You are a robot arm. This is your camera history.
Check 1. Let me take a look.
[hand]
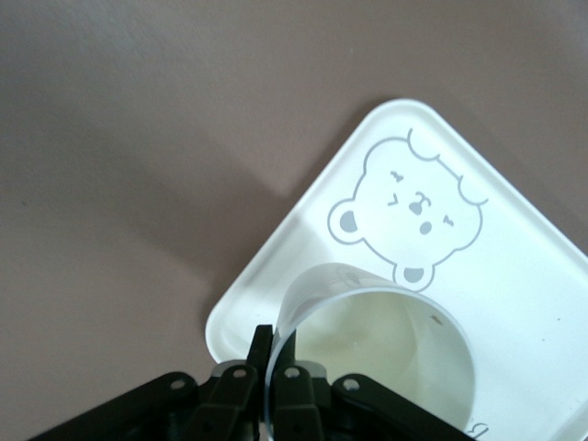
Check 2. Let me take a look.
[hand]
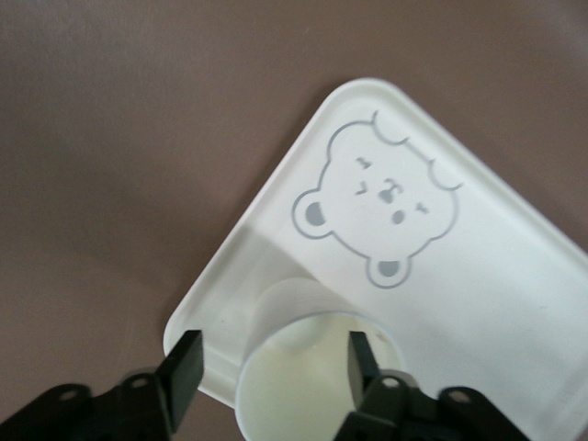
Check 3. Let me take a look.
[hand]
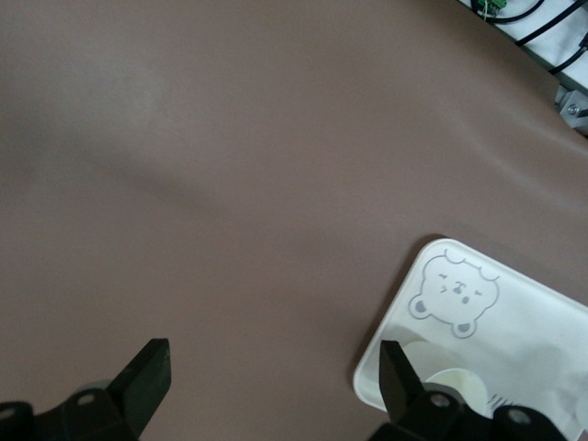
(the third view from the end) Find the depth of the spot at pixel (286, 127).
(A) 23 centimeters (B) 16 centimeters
(A) 23 centimeters
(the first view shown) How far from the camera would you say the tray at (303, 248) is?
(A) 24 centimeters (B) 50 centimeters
(A) 24 centimeters
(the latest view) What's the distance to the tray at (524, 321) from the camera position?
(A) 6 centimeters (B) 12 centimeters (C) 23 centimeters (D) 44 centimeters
(D) 44 centimeters
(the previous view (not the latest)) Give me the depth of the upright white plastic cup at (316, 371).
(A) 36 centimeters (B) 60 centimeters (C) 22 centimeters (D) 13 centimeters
(C) 22 centimeters
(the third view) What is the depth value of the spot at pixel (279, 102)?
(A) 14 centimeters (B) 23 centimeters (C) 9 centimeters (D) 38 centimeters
(D) 38 centimeters
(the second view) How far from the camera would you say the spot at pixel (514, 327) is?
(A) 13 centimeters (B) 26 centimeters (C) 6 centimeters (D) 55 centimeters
(B) 26 centimeters
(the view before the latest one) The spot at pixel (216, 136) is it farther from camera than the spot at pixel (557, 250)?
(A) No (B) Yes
(A) No
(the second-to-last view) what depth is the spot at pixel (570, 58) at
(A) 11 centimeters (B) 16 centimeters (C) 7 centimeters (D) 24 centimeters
(D) 24 centimeters
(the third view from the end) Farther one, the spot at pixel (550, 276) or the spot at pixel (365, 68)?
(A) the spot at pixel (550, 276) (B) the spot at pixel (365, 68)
(A) the spot at pixel (550, 276)
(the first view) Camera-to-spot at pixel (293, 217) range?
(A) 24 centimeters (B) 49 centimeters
(A) 24 centimeters
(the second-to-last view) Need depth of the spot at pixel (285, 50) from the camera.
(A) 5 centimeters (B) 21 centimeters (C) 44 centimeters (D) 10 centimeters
(B) 21 centimeters
